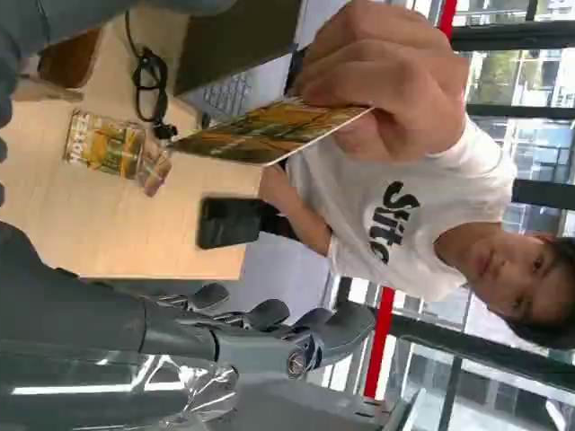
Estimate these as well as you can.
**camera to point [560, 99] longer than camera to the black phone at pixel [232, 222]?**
Yes

